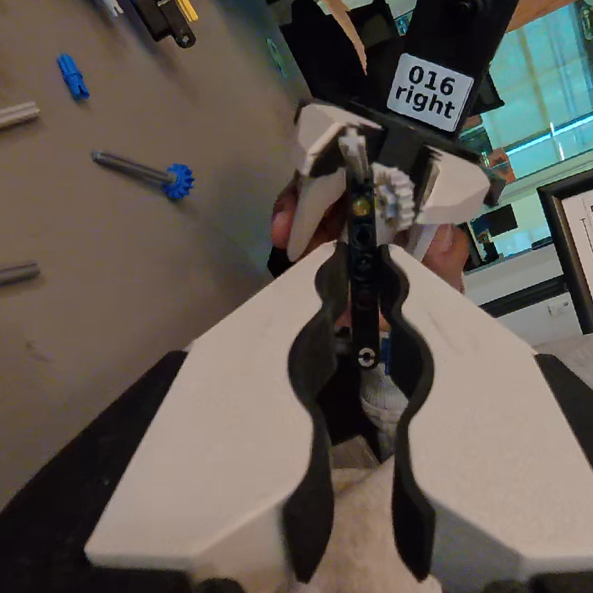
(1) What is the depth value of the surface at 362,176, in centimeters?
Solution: 14.3 centimeters
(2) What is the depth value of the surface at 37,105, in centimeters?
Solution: 18.7 centimeters
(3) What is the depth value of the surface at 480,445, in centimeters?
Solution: 7.5 centimeters
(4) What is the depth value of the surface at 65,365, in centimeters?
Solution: 15.7 centimeters
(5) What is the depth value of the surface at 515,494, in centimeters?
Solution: 6.8 centimeters
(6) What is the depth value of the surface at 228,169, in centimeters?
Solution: 31.0 centimeters
